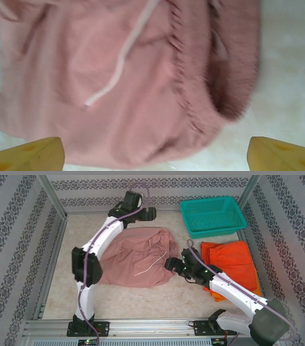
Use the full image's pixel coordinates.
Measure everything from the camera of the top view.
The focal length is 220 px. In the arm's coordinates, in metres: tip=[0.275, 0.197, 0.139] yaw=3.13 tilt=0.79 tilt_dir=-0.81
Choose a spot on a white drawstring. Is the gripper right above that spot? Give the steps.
White drawstring: pixel (130, 40)
Going straight down, the gripper lands at: (226, 117)
Error right in the picture ≈ -0.099 m
Error up in the picture ≈ 0.076 m
Picture right, in the arm's axes = (cos(yaw), sin(yaw)) = (cos(3.13), sin(3.13)) = (-1.000, 0.012)
Picture up, in the arm's axes = (-sin(yaw), cos(yaw)) = (-0.012, -1.000)
Move = error right · picture right + error up · picture up = -0.099 · (-1.000, 0.012) + 0.076 · (-0.012, -1.000) = (0.098, -0.077) m
Target = tip + move = (0.275, 0.197) + (0.098, -0.077) = (0.373, 0.120) m
Distance to move = √(0.098² + (-0.077)²) = 0.125 m
Lined up (within 0.02 m)? 0.125 ≥ 0.02, so no
